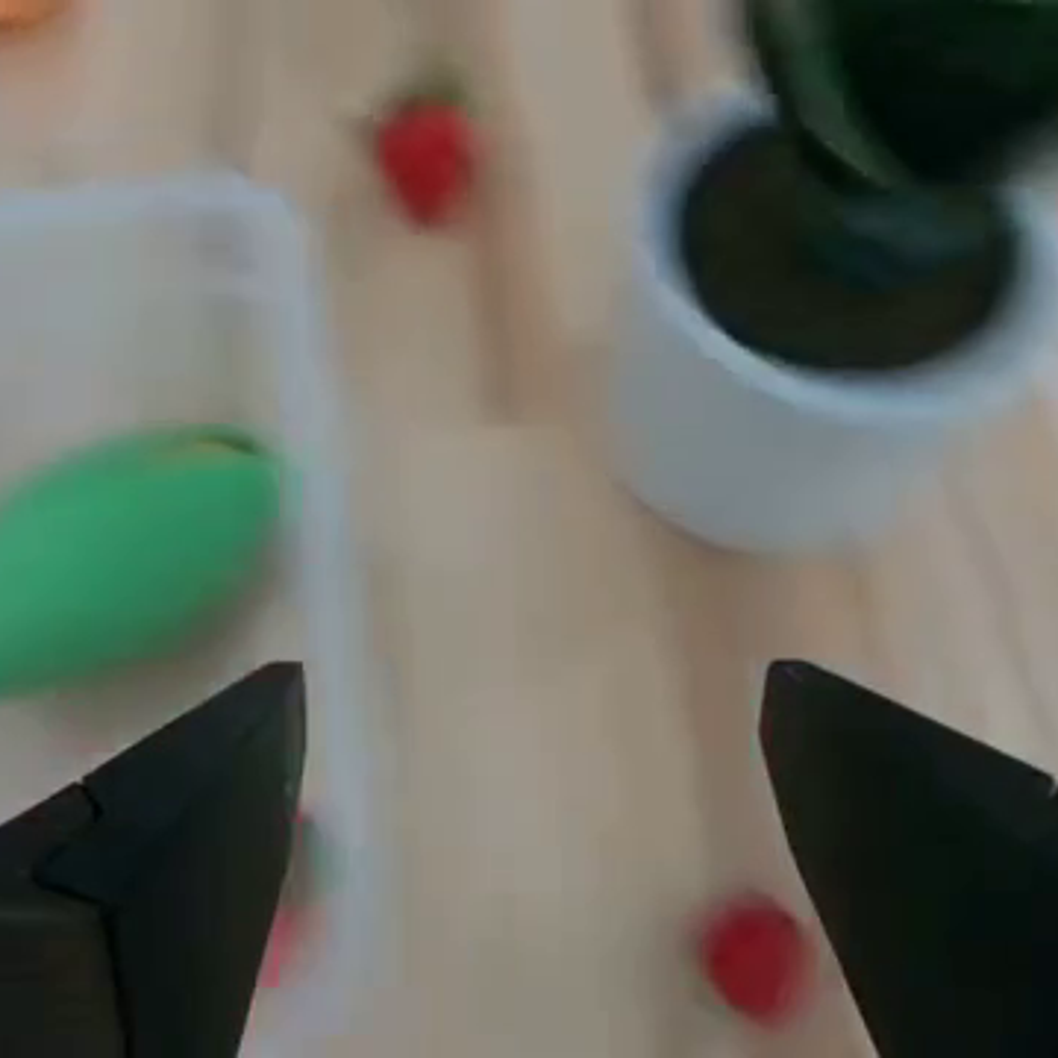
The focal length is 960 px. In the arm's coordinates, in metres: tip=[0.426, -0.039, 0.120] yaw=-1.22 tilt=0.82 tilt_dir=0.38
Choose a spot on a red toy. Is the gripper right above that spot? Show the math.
Red toy: pixel (756, 956)
Going straight down, the gripper lands at: (526, 858)
Offset right in the image ≈ 0.047 m
Offset up in the image ≈ -0.023 m
Image right, in the arm's axes = (cos(yaw), sin(yaw)) = (cos(-1.22), sin(-1.22)) = (0.344, -0.939)
Image up, in the arm's axes = (-sin(yaw), cos(yaw)) = (0.939, 0.344)
Move = offset right × image right + offset up × image up = 0.047 × (0.344, -0.939) + (-0.023) × (0.939, 0.344) = (-0.005, -0.052) m
New position = tip + move = (0.426, -0.039) + (-0.005, -0.052) = (0.421, -0.091) m
Distance to move = √((-0.005)² + (-0.052)²) = 0.052 m
Lined up (within 0.02 m)? 0.052 ≥ 0.02, so no
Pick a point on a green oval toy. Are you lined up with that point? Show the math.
Green oval toy: pixel (110, 553)
Going straight down, the gripper lands at: (526, 858)
Offset right in the image ≈ -0.090 m
Offset up in the image ≈ 0.056 m
Image right, in the arm's axes = (cos(yaw), sin(yaw)) = (cos(-1.22), sin(-1.22)) = (0.344, -0.939)
Image up, in the arm's axes = (-sin(yaw), cos(yaw)) = (0.939, 0.344)
Move = offset right × image right + offset up × image up = -0.090 × (0.344, -0.939) + 0.056 × (0.939, 0.344) = (0.022, 0.104) m
New position = tip + move = (0.426, -0.039) + (0.022, 0.104) = (0.448, 0.065) m
Distance to move = √(0.022² + 0.104²) = 0.106 m
Lined up (within 0.02 m)? 0.106 ≥ 0.02, so no
